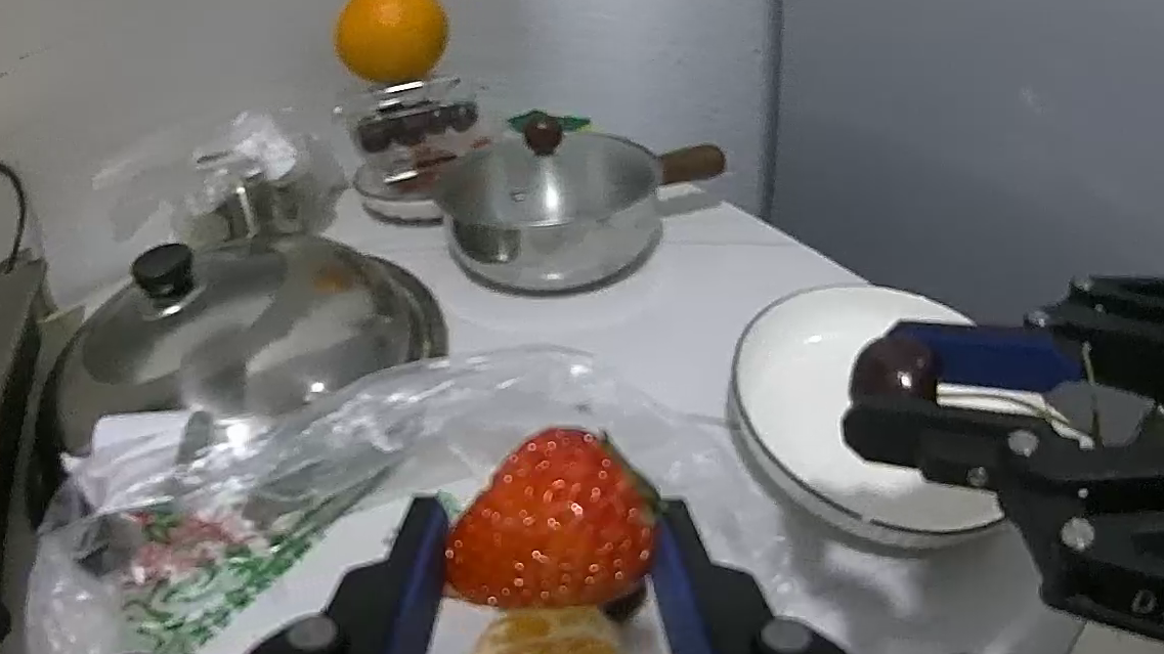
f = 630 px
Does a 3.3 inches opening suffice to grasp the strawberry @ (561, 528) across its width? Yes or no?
yes

